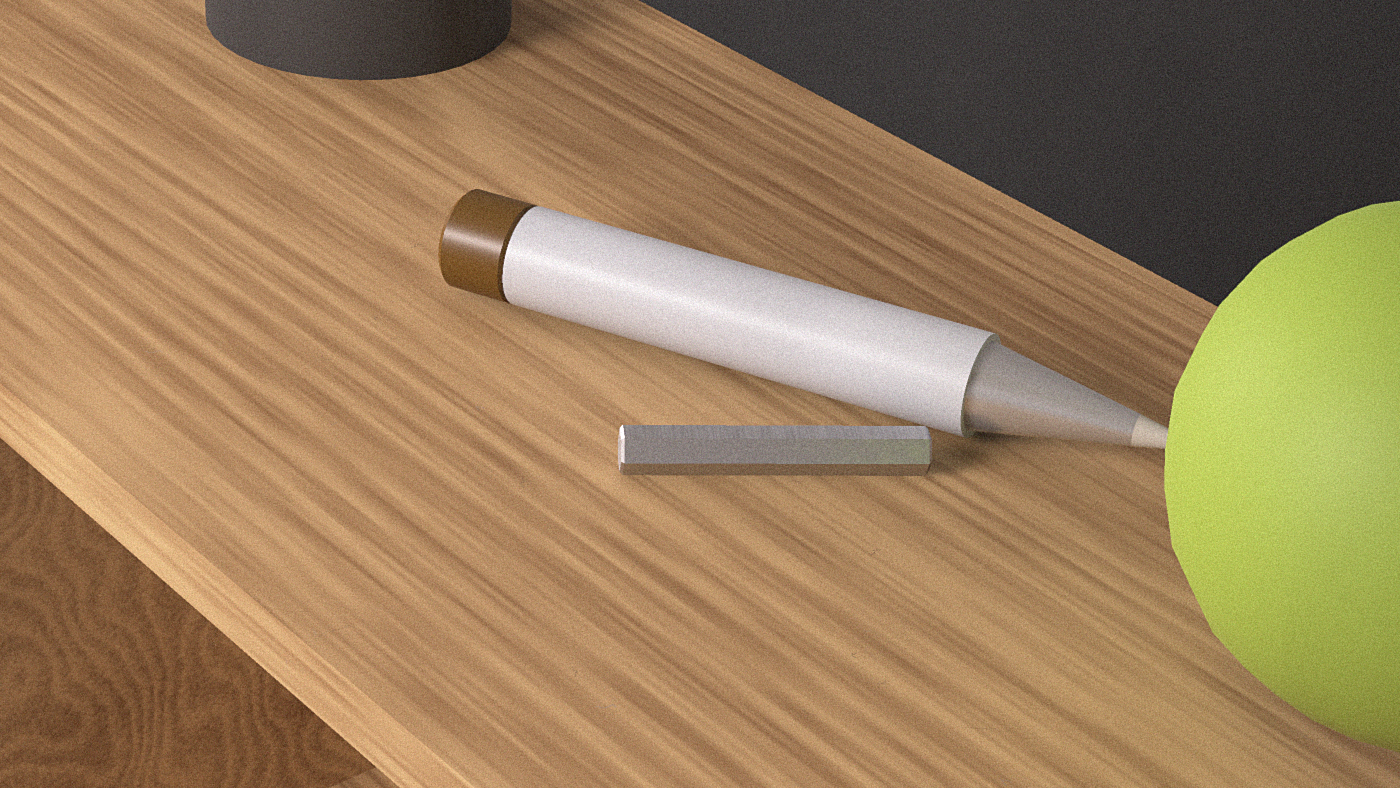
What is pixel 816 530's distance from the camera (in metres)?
0.425

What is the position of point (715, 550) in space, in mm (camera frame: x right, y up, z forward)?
(2, -22, 419)

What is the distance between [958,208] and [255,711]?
28.0 centimetres

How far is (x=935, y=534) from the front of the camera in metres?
0.426

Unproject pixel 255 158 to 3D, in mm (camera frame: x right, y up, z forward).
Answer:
(-79, 42, 519)

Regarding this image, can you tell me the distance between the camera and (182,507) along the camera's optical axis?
1.379 feet

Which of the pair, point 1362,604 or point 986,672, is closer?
point 1362,604

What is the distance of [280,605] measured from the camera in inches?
15.78

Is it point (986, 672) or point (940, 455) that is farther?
point (940, 455)

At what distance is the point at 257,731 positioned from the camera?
72.6cm

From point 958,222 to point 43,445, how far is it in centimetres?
16.6

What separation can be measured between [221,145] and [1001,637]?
191 millimetres

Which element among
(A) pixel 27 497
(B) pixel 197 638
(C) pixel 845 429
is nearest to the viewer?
(C) pixel 845 429

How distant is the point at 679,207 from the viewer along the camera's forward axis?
1.682 feet

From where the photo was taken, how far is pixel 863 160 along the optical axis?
1.750 ft

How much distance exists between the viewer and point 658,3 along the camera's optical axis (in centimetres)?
111.4

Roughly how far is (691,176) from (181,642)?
0.233 metres
